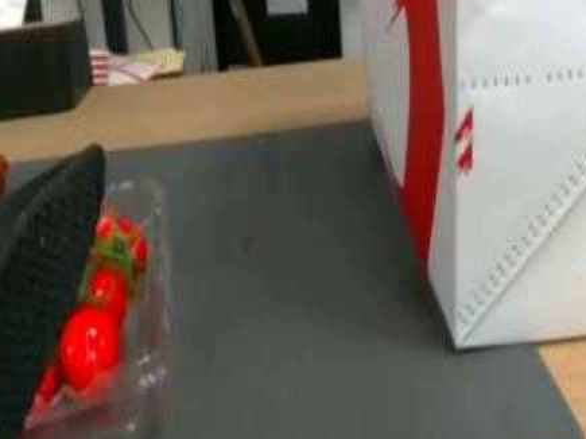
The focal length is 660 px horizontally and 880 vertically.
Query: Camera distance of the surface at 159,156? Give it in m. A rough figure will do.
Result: 0.57
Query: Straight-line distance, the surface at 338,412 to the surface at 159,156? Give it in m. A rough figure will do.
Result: 0.33
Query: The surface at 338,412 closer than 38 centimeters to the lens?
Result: Yes
